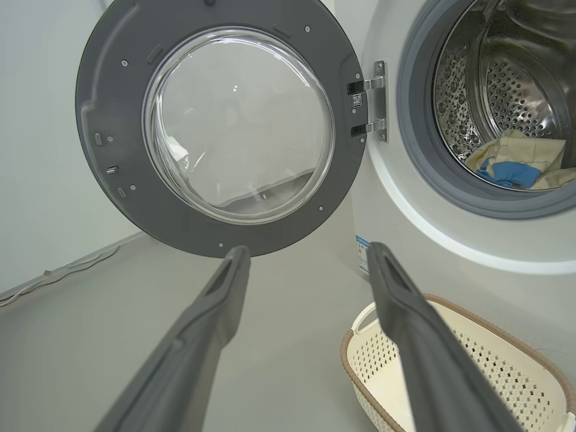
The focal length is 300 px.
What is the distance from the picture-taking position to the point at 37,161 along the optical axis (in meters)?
0.988

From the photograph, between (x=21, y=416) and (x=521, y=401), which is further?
(x=21, y=416)

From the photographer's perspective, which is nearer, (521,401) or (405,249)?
(521,401)

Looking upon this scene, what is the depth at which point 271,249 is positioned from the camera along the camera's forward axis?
563mm

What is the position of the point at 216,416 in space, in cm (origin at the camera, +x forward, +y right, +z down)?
(54.7, -12.9, 36.7)

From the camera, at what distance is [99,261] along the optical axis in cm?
121.8

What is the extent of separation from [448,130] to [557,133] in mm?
232

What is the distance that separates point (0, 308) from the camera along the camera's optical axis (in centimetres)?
105.4

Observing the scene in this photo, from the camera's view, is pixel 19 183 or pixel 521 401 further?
pixel 19 183

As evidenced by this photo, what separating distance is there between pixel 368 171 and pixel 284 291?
40.5cm

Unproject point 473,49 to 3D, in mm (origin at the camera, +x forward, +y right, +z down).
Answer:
(564, 375, -338)

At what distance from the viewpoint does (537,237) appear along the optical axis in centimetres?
36.8

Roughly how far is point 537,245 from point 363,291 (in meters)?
0.431

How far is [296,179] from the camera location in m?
0.511

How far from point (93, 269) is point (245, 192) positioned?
99.0 centimetres

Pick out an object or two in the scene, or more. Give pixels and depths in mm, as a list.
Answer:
- steel drum (527, 77): 568 mm

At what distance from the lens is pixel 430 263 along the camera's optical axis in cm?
54.4

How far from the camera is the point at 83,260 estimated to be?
117.8 cm
